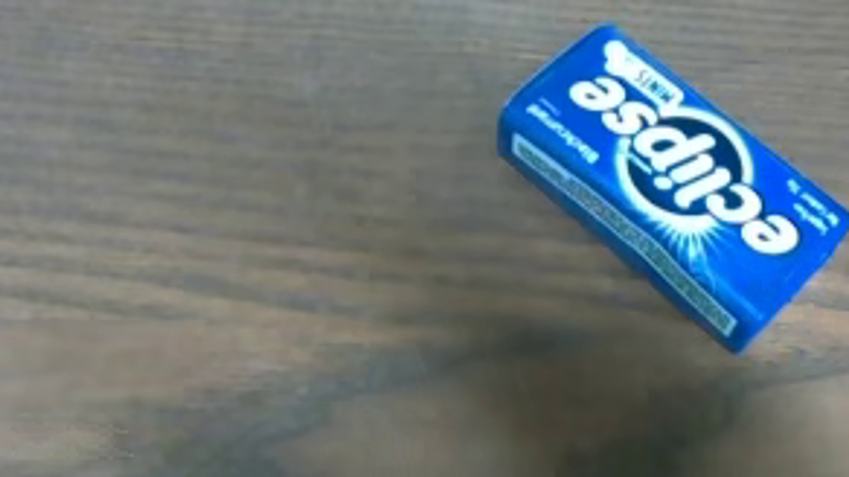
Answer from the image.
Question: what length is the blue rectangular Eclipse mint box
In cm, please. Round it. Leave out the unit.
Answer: 8

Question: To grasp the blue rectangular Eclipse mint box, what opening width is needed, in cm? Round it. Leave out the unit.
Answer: 4

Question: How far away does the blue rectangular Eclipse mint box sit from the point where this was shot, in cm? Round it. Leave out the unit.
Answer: 21

